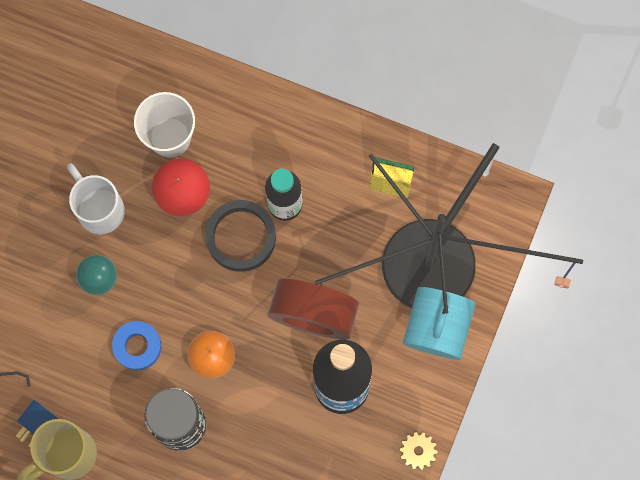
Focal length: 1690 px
The depth of the sponge near [395, 174] is 2.3 m.
From the lens, the mug near [60, 451] is about 2.3 m away.
When the spot at [63, 445] and the spot at [625, 20] are compared by camera distance, the farther is the spot at [625, 20].
The estimated depth of the spot at [181, 186] from the camera is 2.3 m.
Taking depth into account, the mug near [60, 451] and the sponge near [395, 174] are 0.6 m apart.
The depth offset of the spot at [543, 21] relative to the spot at [447, 210] is 1.0 m.
By my estimate, the cup near [165, 123] is 2.4 m from the camera.
By my estimate, the spot at [230, 261] is 2.4 m from the camera.
